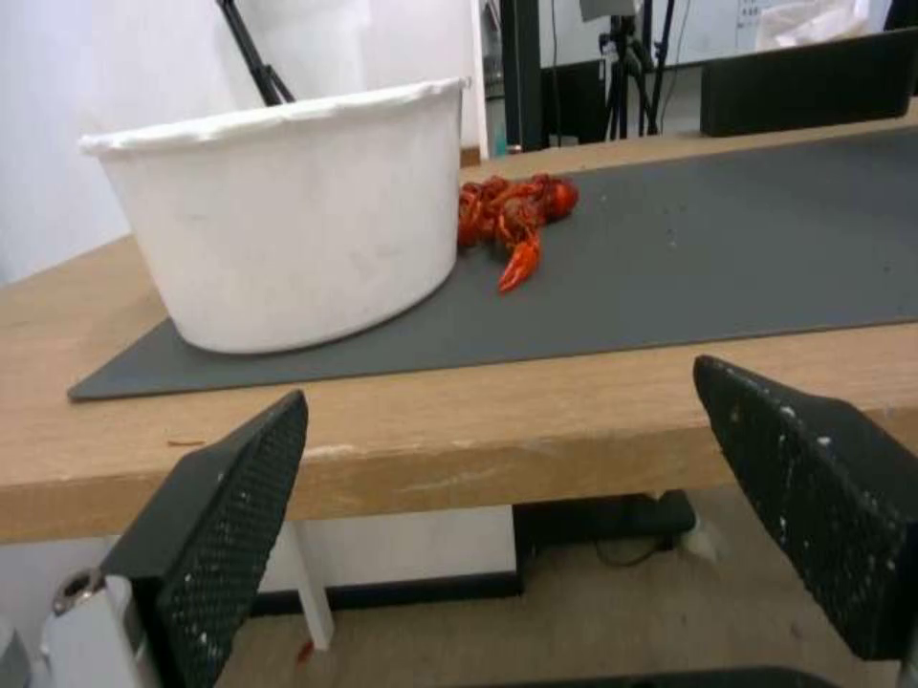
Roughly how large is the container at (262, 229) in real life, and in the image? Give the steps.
Actual size ≈ 17.1 cm
Edge pixels: (141, 250), (456, 198)
Size in pixels = √((456 - 141)² + (250 - 198)²) = 319 px
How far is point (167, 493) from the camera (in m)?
0.080
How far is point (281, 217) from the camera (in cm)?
21.2
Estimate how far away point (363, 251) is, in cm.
23.5
